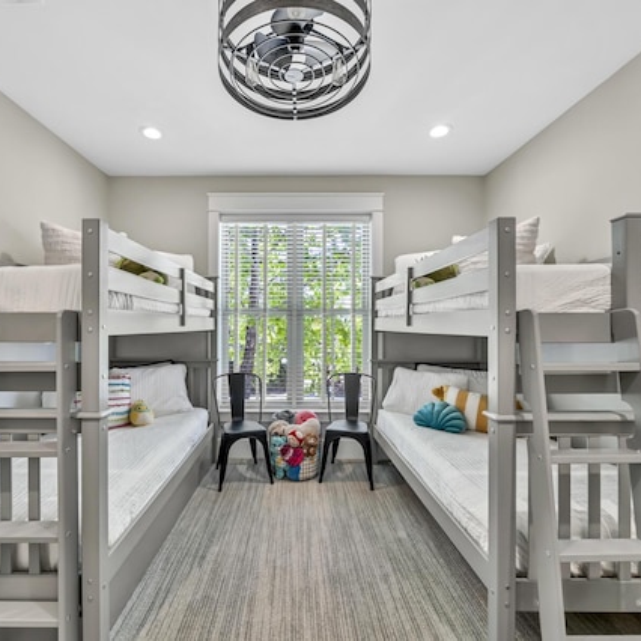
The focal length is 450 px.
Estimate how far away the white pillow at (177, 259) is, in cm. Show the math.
Opposite edges: (154, 251), (194, 268)
Actual size ~ 35.9 cm
Size in pixels = sqrt((194 - 154)**2 + (268 - 251)**2) = 43 px
Depth = focal length * actual size / size in pixels = 450 * 35.9 / 43 = 375.7 cm
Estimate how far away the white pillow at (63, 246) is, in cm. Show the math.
Opposite edges: (55, 223), (55, 265)
Actual size ~ 24.2 cm
Size in pixels = 265 - 223 = 42 px
Depth = focal length * actual size / size in pixels = 450 * 24.2 / 42 = 259.3 cm
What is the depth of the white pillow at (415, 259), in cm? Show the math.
Opposite edges: (397, 274), (436, 250)
Actual size ~ 36.4 cm
Size in pixels = sqrt((436 - 397)**2 + (274 - 250)**2) = 46 px
Depth = focal length * actual size / size in pixels = 450 * 36.4 / 46 = 356.1 cm
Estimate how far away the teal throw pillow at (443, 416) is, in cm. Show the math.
Opposite edges: (413, 414), (467, 426)
Actual size ~ 37.3 cm
Size in pixels = sqrt((467 - 413)**2 + (426 - 414)**2) = 55 px
Depth = focal length * actual size / size in pixels = 450 * 37.3 / 55 = 305.2 cm
